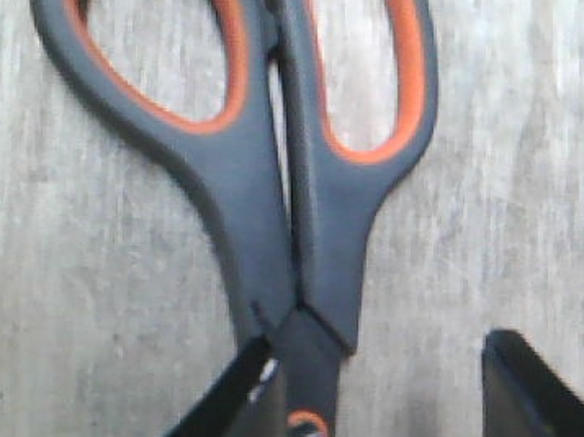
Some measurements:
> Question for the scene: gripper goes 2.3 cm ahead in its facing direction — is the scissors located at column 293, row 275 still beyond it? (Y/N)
Y.
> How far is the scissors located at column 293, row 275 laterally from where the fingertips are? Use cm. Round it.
left: 2
